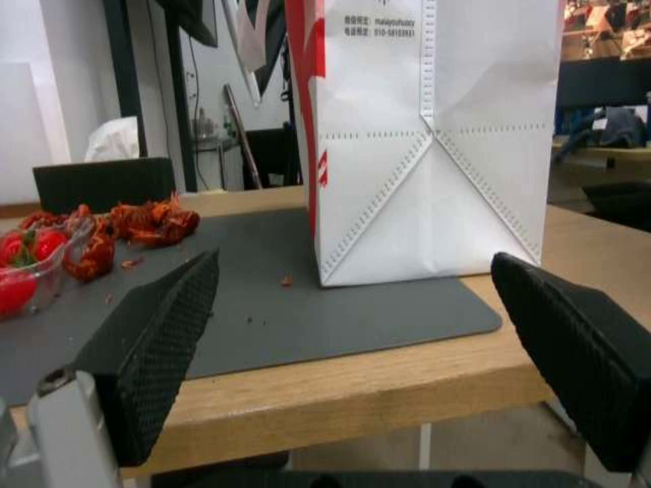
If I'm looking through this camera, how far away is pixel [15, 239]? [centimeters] 38.1 centimeters
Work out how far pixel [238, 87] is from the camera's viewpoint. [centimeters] 269.4 centimeters
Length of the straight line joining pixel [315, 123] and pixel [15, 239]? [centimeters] 37.8 centimeters
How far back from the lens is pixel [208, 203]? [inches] 28.2 inches
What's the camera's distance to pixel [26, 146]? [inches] 27.3 inches
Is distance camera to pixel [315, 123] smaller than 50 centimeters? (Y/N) Y
